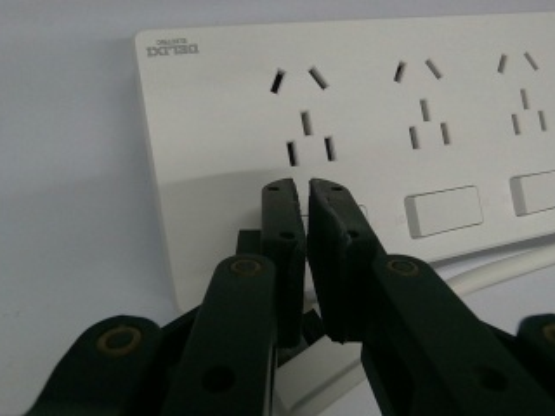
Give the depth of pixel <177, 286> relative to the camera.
around 4.2 inches
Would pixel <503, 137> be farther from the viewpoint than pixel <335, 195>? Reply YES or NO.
YES
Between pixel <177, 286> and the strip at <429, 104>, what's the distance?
around 4.1 inches
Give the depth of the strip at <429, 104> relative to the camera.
around 5.2 inches
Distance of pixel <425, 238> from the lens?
around 5.0 inches
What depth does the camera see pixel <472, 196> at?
around 5.2 inches
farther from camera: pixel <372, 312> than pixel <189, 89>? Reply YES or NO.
NO
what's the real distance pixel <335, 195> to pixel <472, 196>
around 2.7 inches
